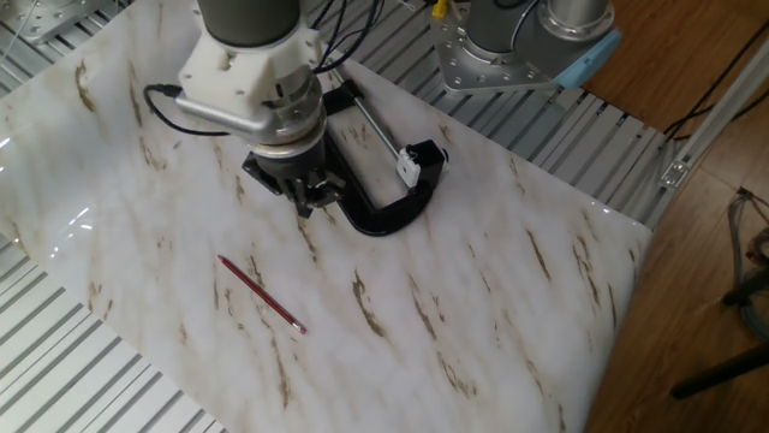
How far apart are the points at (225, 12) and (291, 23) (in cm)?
5.3
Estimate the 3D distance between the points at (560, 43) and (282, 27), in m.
0.56
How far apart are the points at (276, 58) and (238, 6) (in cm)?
5.6
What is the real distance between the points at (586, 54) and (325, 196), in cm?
49.3
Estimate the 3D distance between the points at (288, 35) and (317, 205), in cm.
24.7
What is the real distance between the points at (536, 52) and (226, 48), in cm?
61.2
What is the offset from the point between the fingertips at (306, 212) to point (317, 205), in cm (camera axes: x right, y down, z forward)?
2.0, -0.8, -5.4
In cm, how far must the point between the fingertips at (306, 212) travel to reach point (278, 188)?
6.2
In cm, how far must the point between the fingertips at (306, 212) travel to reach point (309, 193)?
6.3
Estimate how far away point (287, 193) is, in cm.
65.1
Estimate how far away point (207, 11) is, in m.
0.41
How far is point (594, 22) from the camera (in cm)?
81.0
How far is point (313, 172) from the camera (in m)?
0.59
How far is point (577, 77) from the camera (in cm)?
87.4
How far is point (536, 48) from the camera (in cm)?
89.7
